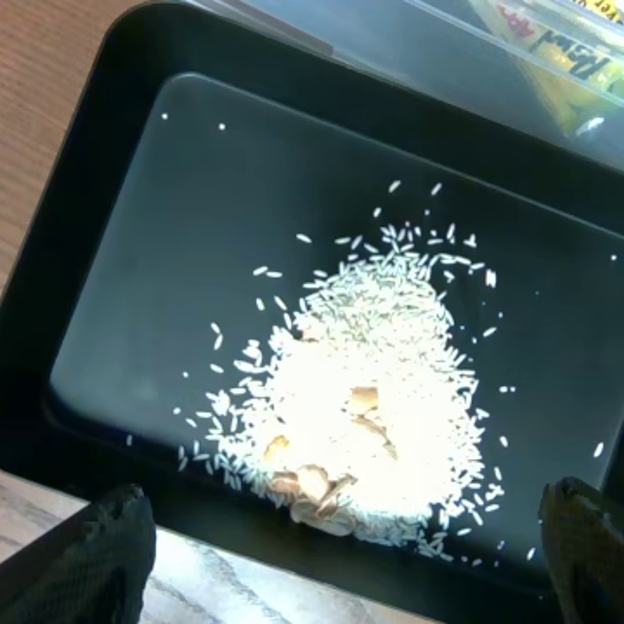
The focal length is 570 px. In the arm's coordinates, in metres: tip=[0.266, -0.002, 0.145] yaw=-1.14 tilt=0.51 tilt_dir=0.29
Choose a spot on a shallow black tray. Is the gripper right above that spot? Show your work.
Shallow black tray: pixel (186, 193)
Going straight down, the gripper lands at: (312, 406)
Offset right in the picture ≈ -0.057 m
Offset up in the picture ≈ 0.092 m
Picture right, in the arm's axes = (cos(yaw), sin(yaw)) = (cos(-1.14), sin(-1.14)) = (0.418, -0.909)
Picture up, in the arm's axes = (-sin(yaw), cos(yaw)) = (0.909, 0.418)
Move = offset right × picture right + offset up × picture up = -0.057 × (0.418, -0.909) + 0.092 × (0.909, 0.418) = (0.060, 0.090) m
New position = tip + move = (0.266, -0.002) + (0.060, 0.090) = (0.326, 0.088) m
Distance to move = √(0.060² + 0.090²) = 0.108 m
Lined up (within 0.02 m)? 0.108 ≥ 0.02, so no
